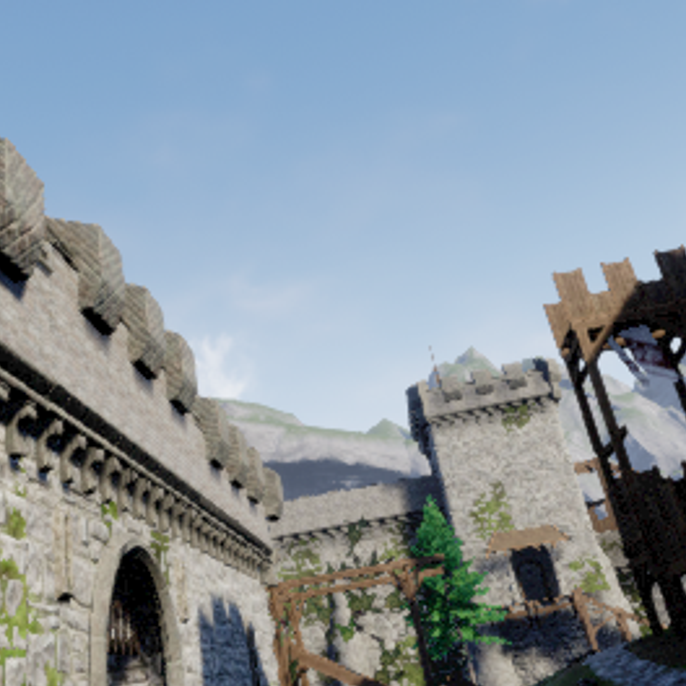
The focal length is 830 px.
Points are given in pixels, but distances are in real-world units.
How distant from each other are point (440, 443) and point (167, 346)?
153 ft

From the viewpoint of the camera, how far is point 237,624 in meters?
27.1

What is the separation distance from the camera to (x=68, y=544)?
14133 mm

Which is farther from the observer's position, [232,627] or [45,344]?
[232,627]

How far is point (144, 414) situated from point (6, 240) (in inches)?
296

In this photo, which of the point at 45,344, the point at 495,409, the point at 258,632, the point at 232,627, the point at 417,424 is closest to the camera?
the point at 45,344

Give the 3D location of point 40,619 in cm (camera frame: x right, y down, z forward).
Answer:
(-469, 421, 1278)

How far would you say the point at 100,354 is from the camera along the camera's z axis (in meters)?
16.4

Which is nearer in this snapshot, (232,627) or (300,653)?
(232,627)

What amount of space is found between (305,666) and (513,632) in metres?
26.8

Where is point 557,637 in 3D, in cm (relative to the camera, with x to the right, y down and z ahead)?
(1463, 2030, 6114)

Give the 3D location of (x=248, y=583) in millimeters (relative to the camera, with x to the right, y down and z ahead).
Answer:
(-3496, 8450, 30138)

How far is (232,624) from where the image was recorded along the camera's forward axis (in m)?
26.3

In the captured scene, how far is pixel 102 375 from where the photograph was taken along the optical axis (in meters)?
16.3

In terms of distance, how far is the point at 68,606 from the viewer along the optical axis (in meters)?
13.9

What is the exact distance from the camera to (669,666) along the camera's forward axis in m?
25.9

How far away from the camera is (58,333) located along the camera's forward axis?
46.9 feet

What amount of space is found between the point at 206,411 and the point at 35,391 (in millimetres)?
12045

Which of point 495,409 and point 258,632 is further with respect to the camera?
point 495,409

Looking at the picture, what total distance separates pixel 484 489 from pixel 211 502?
43520mm

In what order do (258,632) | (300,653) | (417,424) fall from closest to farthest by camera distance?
(258,632) < (300,653) < (417,424)

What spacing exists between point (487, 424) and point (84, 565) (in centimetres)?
5375

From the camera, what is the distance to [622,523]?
32.3m
